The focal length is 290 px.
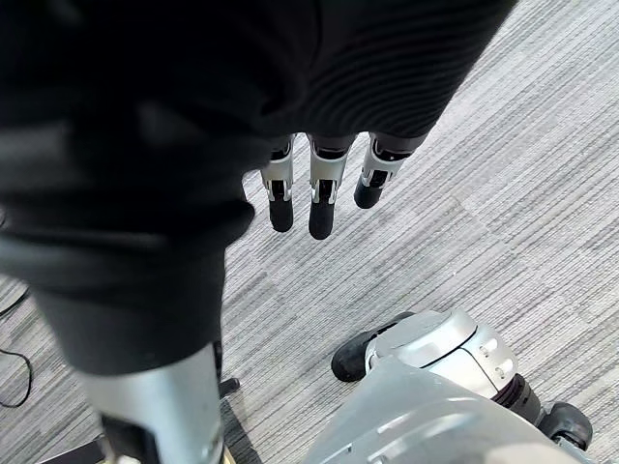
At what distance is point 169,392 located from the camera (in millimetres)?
57

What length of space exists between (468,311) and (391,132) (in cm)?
48.7

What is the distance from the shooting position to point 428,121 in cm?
9.0

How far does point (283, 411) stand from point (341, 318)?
0.679ft

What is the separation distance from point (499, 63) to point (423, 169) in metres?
0.233

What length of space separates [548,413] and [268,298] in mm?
487

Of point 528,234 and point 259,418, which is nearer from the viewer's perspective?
point 528,234

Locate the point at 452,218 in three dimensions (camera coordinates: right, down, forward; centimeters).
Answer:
(26.5, -4.2, 51.0)

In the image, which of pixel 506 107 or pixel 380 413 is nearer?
pixel 380 413

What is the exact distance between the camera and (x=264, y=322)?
1.917 feet

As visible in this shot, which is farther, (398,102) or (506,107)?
(506,107)

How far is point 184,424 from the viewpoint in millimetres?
60

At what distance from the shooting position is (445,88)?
7.4 cm

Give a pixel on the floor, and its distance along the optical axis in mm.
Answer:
[503,145], 502 mm

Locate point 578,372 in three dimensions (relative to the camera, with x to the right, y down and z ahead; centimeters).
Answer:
(42.0, 19.6, 43.1)

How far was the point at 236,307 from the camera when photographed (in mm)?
606

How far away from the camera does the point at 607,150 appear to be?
457mm

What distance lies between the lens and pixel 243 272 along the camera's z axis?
61.3 cm
